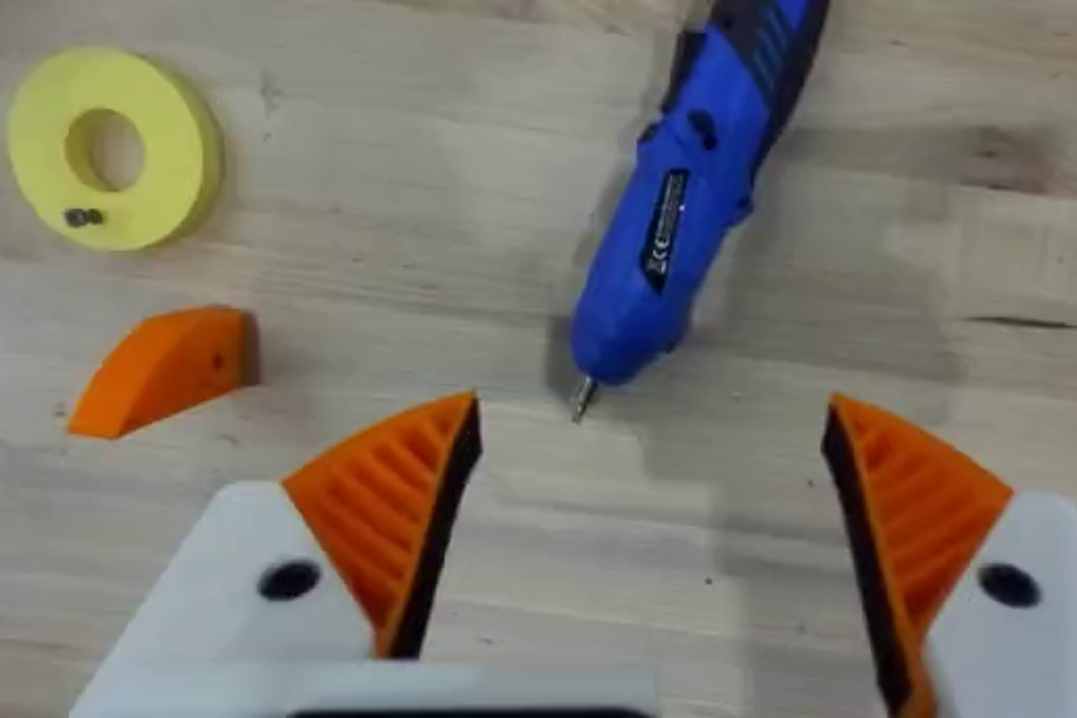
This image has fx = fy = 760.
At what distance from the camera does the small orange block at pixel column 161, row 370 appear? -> about 31.0 cm
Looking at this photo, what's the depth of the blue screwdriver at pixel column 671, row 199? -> about 31.2 cm
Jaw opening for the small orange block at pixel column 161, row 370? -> about 4.1 cm
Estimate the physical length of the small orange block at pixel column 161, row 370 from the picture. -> about 8.9 cm
